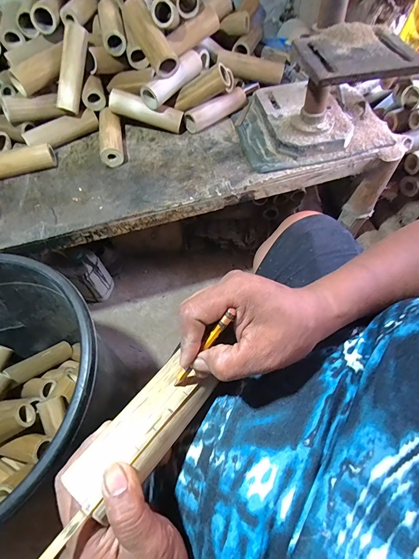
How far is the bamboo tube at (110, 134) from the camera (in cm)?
76.7
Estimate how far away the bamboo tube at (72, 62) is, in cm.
72.9
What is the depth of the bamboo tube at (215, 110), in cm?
80.6
